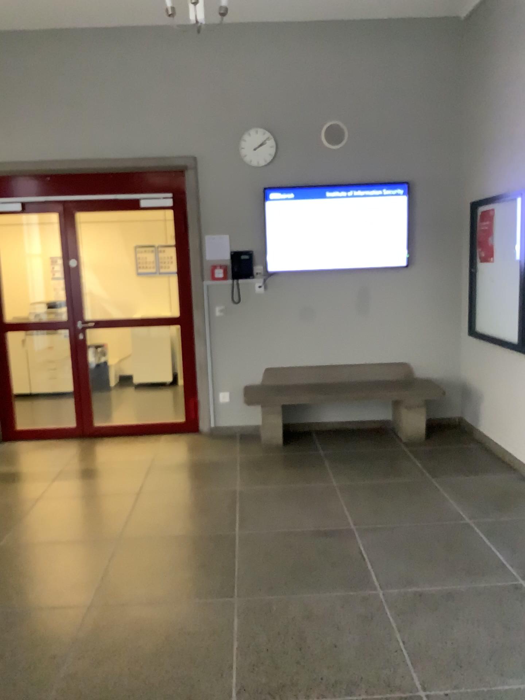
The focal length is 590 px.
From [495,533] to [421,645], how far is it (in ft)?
3.73

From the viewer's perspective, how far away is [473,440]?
15.5 feet

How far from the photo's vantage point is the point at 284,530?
346 centimetres

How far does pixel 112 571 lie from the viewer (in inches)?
121

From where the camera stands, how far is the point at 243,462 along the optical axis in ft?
15.3

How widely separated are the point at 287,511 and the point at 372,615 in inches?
45.7

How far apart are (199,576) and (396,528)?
1203 mm

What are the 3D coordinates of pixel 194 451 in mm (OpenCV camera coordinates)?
(-569, 921, 4965)

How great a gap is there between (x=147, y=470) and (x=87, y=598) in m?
1.73

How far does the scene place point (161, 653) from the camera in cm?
242

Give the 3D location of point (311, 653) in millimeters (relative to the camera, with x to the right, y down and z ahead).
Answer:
(206, 1271, 2396)

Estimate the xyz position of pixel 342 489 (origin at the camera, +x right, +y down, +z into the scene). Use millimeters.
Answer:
(553, 1011, 4031)

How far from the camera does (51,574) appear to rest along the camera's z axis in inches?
121

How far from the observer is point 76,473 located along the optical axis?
4.50 metres

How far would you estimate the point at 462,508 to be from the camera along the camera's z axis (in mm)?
3648

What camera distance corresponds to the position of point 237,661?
237cm
